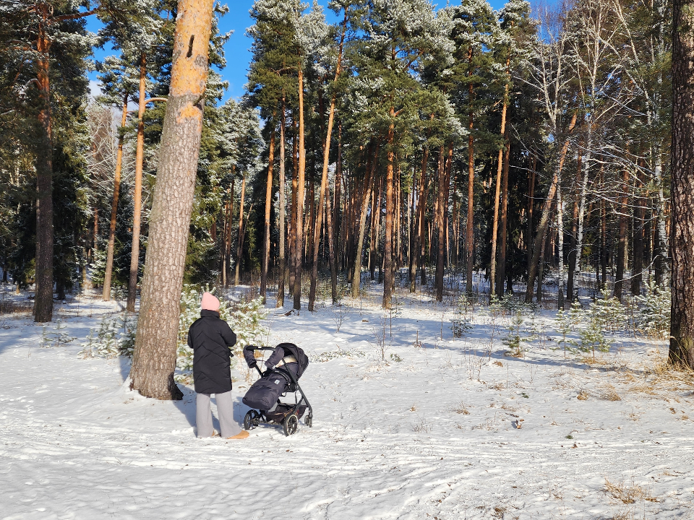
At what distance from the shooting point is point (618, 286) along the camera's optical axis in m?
24.0

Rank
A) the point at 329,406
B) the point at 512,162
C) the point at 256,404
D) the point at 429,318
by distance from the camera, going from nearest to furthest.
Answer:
the point at 256,404 → the point at 329,406 → the point at 429,318 → the point at 512,162

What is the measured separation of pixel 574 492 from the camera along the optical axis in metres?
3.43

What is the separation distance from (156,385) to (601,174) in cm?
1875

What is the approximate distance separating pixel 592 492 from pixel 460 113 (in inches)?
889

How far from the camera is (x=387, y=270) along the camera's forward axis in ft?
66.0

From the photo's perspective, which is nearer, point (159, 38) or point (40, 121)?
point (40, 121)

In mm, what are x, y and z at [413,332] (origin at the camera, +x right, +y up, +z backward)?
(2175, -2363, -13398)

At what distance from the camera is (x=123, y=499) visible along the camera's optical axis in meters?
3.30

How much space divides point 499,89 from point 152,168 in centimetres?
1858

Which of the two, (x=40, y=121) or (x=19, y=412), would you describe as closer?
(x=19, y=412)

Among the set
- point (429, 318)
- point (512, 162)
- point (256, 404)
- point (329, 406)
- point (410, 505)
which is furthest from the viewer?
point (512, 162)

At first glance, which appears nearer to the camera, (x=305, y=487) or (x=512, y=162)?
(x=305, y=487)

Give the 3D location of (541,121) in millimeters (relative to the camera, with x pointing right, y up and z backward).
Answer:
(10825, 7692, -22891)

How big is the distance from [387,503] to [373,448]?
1.48 meters

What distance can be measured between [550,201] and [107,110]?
35780mm

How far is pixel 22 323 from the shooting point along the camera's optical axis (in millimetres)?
15461

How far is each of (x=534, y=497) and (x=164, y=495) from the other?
305 cm

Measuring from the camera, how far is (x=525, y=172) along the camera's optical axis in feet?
88.0

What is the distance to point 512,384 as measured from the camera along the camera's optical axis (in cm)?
759

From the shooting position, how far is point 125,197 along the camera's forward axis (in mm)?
27312

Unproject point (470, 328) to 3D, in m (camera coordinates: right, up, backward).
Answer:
(3.87, -2.15, -12.95)

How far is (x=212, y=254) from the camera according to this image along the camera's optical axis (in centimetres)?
2181
